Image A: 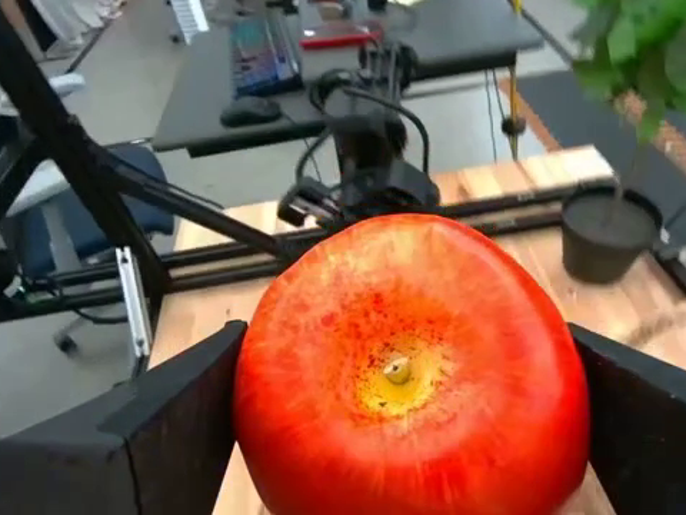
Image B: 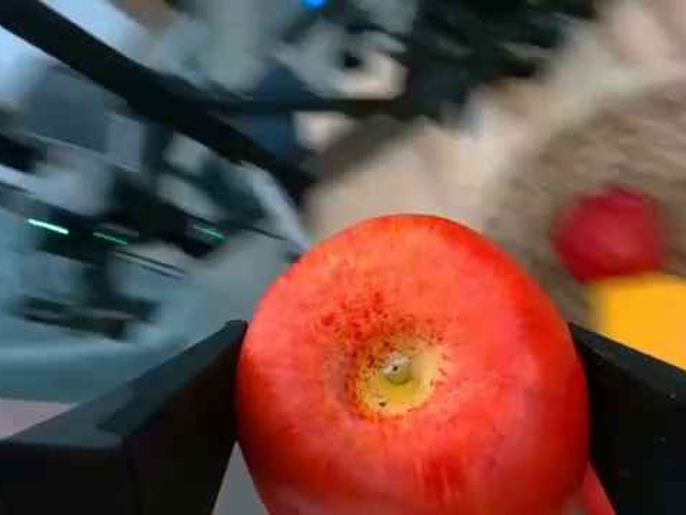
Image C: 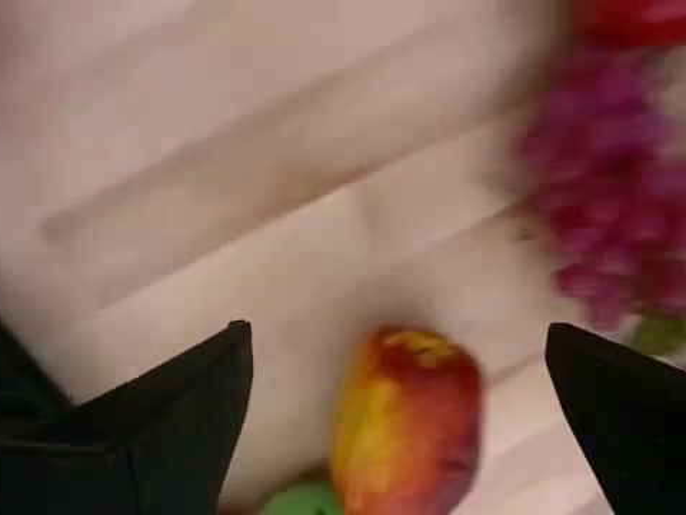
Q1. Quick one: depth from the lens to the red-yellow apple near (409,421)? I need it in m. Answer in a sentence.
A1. It's 0.184 meters away.

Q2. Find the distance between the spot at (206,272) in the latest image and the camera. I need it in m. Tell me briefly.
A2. Roughly 0.219 meters from the viewpoint.

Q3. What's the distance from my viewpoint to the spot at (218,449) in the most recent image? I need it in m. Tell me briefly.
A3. About 0.086 meters.

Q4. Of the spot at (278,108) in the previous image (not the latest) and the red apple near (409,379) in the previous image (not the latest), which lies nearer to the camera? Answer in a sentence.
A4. Pretty sure it's the red apple near (409,379) in the previous image (not the latest).

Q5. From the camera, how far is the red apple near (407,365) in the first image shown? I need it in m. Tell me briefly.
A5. About 0.081 meters.

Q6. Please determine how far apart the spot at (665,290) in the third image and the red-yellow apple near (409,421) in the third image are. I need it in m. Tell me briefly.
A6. Somewhere around 0.122 meters.

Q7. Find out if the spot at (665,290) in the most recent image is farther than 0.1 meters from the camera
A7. yes

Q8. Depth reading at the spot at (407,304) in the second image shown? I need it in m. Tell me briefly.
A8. About 0.084 meters.

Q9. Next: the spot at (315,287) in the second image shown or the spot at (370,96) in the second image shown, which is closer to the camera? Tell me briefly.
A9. Closer: the spot at (315,287) in the second image shown

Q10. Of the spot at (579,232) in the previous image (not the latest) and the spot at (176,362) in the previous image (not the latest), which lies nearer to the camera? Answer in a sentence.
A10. That would be the spot at (176,362) in the previous image (not the latest).

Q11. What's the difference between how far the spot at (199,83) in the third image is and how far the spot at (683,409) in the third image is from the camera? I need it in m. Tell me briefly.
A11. By about 0.131 meters.

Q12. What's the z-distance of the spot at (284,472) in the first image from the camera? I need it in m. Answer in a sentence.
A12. I'd say 0.078 meters.

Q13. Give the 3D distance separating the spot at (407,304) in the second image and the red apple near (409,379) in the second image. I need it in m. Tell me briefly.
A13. Close to 0.013 meters.

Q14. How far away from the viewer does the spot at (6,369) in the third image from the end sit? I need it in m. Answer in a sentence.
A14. The depth is 1.703 meters.

